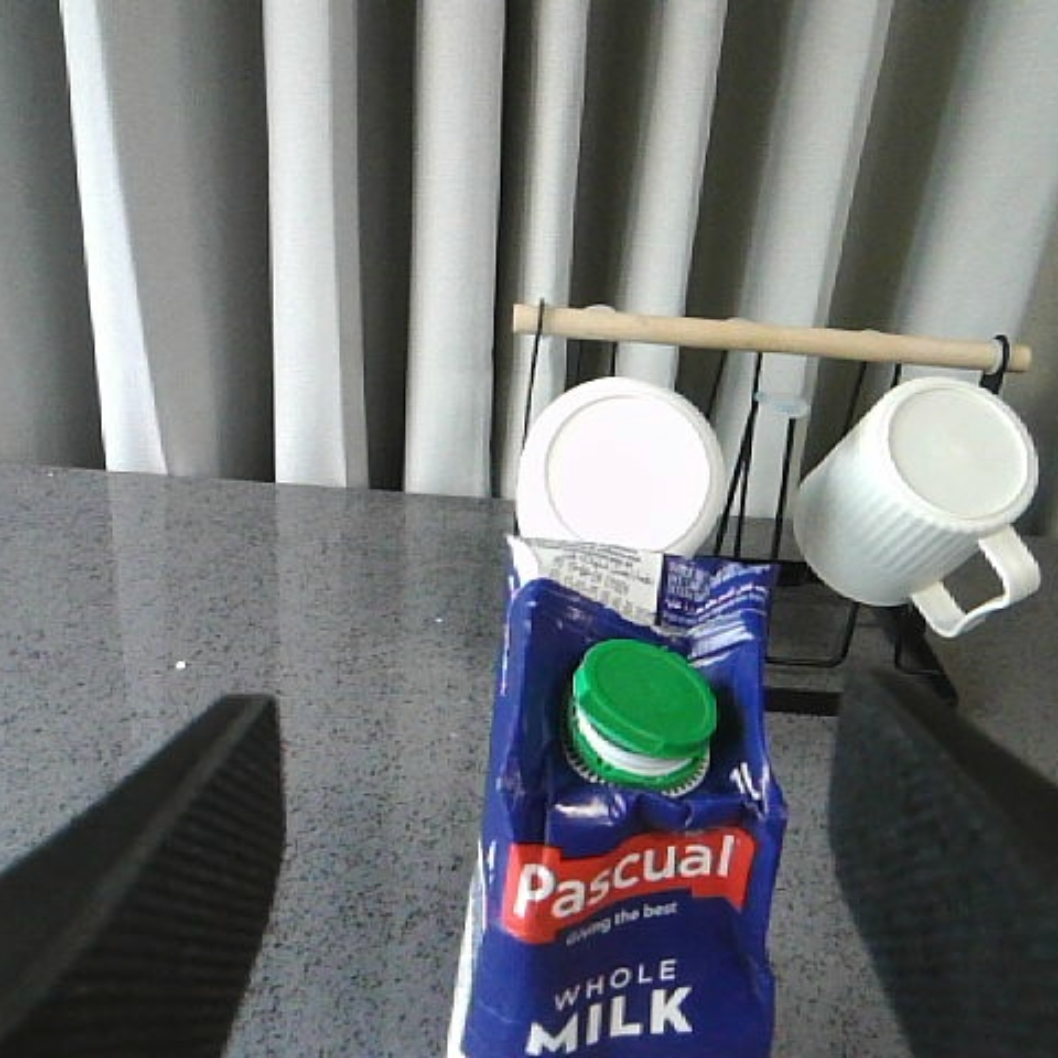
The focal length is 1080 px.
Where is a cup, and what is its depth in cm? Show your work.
Location: (929, 483)
Edge pixels: (858, 599), (1022, 426)
Apparent size = √((1022 - 858)² + (599 - 426)²) = 238 px
Actual size ≈ 10.9 cm
Depth = focal length × actual size / apparent size = 1080 × 10.9 / 238 = 49.5 cm
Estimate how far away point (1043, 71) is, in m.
0.588
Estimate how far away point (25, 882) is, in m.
0.078
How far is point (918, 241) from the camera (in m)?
0.654
